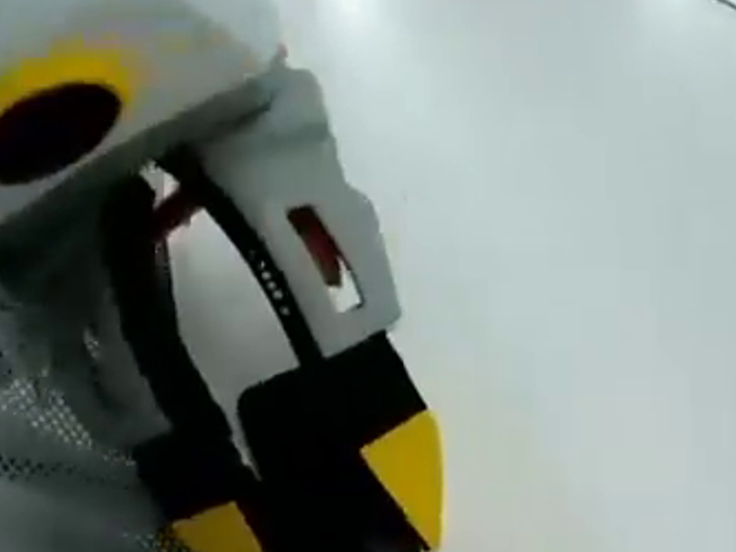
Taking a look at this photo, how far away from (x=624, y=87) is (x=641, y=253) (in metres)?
0.149

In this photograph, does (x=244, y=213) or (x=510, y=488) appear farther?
(x=510, y=488)

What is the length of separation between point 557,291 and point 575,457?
0.221 feet

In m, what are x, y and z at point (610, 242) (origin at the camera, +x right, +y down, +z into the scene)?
(0.104, -0.019, 0.184)

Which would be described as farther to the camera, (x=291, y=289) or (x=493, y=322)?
(x=493, y=322)

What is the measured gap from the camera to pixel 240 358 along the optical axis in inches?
7.21

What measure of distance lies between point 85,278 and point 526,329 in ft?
0.479

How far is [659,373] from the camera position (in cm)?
14.6

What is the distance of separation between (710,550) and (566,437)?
0.068 m

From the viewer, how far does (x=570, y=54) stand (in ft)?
0.948

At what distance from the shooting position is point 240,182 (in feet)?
0.322

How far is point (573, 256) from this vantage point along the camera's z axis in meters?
0.184

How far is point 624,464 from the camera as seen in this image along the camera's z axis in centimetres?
13.0

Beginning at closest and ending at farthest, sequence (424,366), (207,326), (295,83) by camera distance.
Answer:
(295,83) < (424,366) < (207,326)

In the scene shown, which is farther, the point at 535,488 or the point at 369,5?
the point at 369,5

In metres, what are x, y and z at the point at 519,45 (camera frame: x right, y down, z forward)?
(0.106, -0.177, 0.304)

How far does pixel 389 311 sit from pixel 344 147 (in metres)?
0.169

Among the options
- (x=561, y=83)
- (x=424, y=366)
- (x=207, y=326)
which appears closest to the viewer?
(x=424, y=366)

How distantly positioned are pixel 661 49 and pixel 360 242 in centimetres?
34.8

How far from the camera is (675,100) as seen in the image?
0.802 ft

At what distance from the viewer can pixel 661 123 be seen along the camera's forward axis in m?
0.231

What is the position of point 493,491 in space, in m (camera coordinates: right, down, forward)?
(0.040, 0.068, 0.135)

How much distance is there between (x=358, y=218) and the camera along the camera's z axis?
105mm
